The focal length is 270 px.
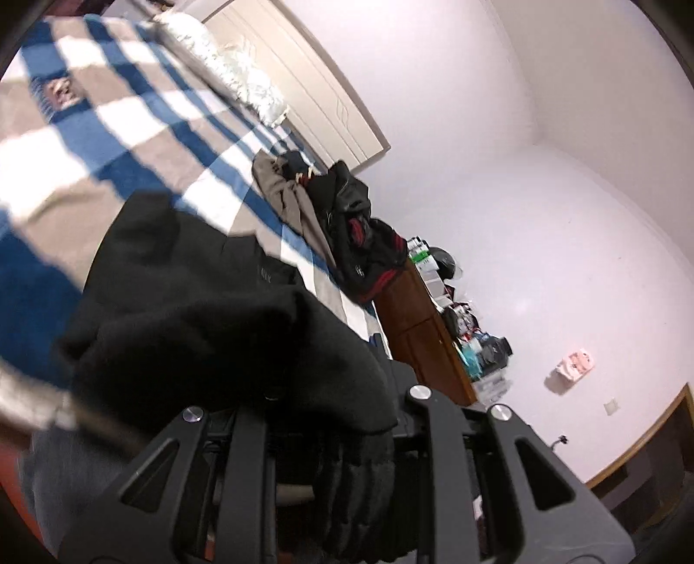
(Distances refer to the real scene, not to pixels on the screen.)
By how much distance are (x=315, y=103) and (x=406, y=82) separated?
0.75 meters

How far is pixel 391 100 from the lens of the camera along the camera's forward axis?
1735mm

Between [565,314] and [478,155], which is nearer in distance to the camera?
[565,314]

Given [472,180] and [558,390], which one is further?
[472,180]

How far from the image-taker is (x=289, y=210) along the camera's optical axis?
2.901 ft

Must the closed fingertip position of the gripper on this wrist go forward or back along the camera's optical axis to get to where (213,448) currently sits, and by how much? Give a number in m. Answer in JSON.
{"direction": "back", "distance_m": 0.064}

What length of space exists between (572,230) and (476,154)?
1.18 meters

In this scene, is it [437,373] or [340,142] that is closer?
[437,373]

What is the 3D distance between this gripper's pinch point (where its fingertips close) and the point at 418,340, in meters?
1.30

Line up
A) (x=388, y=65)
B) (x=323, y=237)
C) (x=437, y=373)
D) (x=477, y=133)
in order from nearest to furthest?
(x=323, y=237) < (x=437, y=373) < (x=388, y=65) < (x=477, y=133)

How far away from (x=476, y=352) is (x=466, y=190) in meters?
1.64

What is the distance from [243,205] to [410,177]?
1.96 meters

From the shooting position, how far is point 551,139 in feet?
6.56

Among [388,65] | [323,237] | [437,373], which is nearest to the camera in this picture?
[323,237]

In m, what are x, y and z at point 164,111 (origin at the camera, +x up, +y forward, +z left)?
(0.460, 0.487, 0.494)

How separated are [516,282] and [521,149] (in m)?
1.67

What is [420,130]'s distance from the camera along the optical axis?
195.3 cm

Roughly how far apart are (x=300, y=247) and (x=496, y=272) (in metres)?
1.49

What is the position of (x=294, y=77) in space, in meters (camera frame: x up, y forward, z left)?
(1.441, 1.461, 0.365)

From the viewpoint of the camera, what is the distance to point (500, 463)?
0.05 metres

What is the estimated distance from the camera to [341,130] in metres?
1.83

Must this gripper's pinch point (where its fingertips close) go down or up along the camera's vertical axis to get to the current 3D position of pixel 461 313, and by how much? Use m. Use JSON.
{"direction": "down", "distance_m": 0.156}

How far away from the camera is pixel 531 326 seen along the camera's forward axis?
1.36 metres

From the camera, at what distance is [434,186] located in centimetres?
235.5

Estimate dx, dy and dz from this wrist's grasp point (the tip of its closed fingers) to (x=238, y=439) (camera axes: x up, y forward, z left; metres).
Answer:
(-0.012, -0.067, 0.032)

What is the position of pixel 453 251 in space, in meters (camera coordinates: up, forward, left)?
(0.232, 2.014, -0.857)

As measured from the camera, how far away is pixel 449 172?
227.0cm
